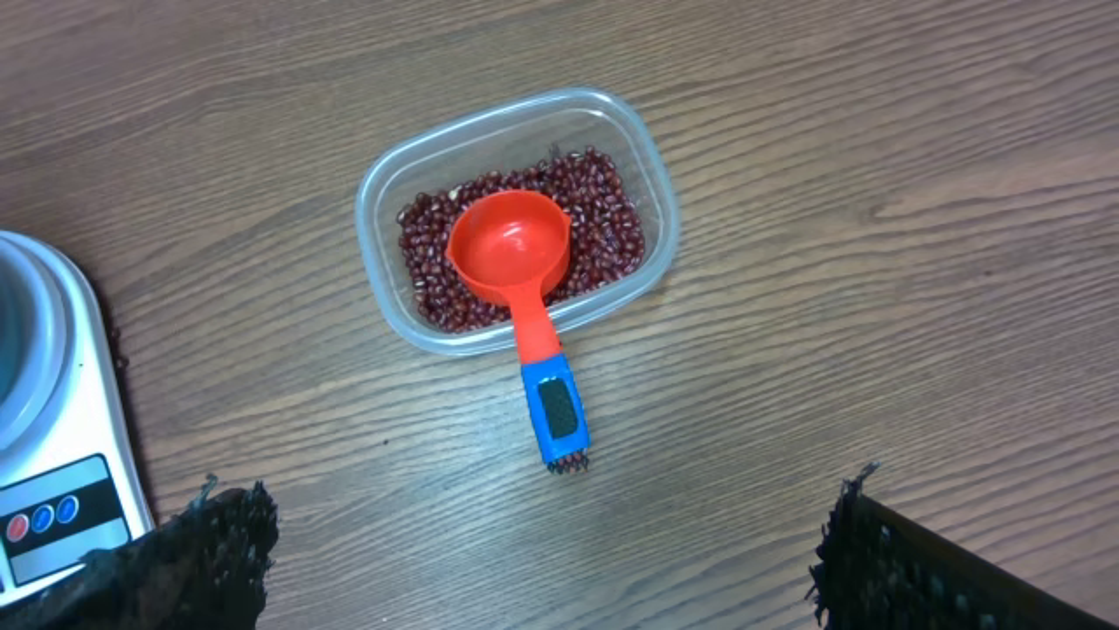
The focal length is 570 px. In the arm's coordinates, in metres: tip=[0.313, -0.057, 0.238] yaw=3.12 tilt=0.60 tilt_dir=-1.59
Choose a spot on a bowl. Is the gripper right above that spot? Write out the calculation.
Bowl: at (502, 139)
Going straight down, the gripper lands at: (556, 453)
Offset right in the image ≈ -0.031 m
Offset up in the image ≈ 0.163 m
Image right, in the arm's axes = (cos(yaw), sin(yaw)) = (cos(3.12), sin(3.12)) = (-1.000, 0.022)
Image up, in the arm's axes = (-sin(yaw), cos(yaw)) = (-0.022, -1.000)
Move = offset right * image right + offset up * image up = -0.031 * (-1.000, 0.022) + 0.163 * (-0.022, -1.000) = (0.027, -0.164) m
Goal = tip + move = (0.313, -0.057) + (0.027, -0.164) = (0.340, -0.221) m
Distance to move = sqrt(0.027^2 + (-0.164)^2) = 0.166 m
Lined up (within 0.02 m)? 0.166 >= 0.02, so no
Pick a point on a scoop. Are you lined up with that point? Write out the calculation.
Scoop: at (511, 233)
Going straight down, the gripper lands at: (556, 453)
Offset right in the image ≈ -0.027 m
Offset up in the image ≈ 0.116 m
Image right, in the arm's axes = (cos(yaw), sin(yaw)) = (cos(3.12), sin(3.12)) = (-1.000, 0.022)
Image up, in the arm's axes = (-sin(yaw), cos(yaw)) = (-0.022, -1.000)
Move = offset right * image right + offset up * image up = -0.027 * (-1.000, 0.022) + 0.116 * (-0.022, -1.000) = (0.024, -0.117) m
Goal = tip + move = (0.313, -0.057) + (0.024, -0.117) = (0.337, -0.174) m
Distance to move = sqrt(0.024^2 + (-0.117)^2) = 0.119 m
Lined up (within 0.02 m)? 0.119 >= 0.02, so no
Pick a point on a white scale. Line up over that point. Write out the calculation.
White scale: at (76, 513)
Going straight down, the gripper lands at: (556, 453)
Offset right in the image ≈ -0.272 m
Offset up in the image ≈ -0.043 m
Image right, in the arm's axes = (cos(yaw), sin(yaw)) = (cos(3.12), sin(3.12)) = (-1.000, 0.022)
Image up, in the arm's axes = (-sin(yaw), cos(yaw)) = (-0.022, -1.000)
Move = offset right * image right + offset up * image up = -0.272 * (-1.000, 0.022) + (-0.043) * (-0.022, -1.000) = (0.273, 0.037) m
Goal = tip + move = (0.313, -0.057) + (0.273, 0.037) = (0.586, -0.020) m
Distance to move = sqrt(0.273^2 + 0.037^2) = 0.275 m
Lined up to begin with (within 0.02 m)? 0.275 >= 0.02, so no
